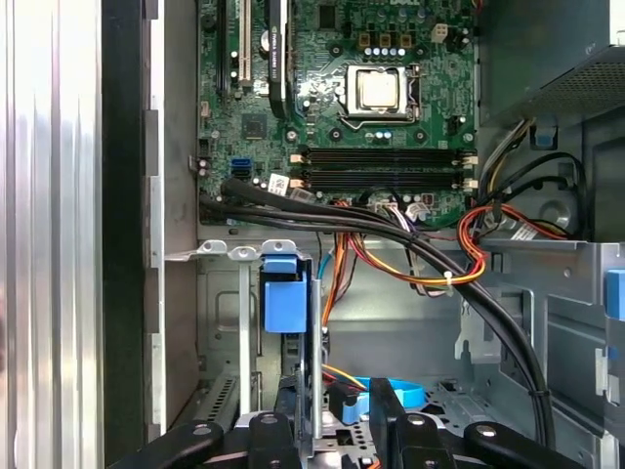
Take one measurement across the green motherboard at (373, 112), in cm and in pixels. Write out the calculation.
Physical size ~ 24.4 cm
Edge pixels: (198, 112), (473, 112)
Apparent size = 473 - 198 = 275 px
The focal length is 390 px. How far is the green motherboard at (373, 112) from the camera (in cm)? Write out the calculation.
Distance = focal length * physical size / apparent size = 390 * 24.4 / 275 = 34.6 cm
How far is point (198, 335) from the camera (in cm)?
34.9
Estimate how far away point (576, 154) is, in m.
0.359
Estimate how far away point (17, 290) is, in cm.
34.8
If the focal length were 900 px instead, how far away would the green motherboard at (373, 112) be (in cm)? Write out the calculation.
Distance = focal length * physical size / apparent size = 900 * 24.4 / 275 = 79.9 cm
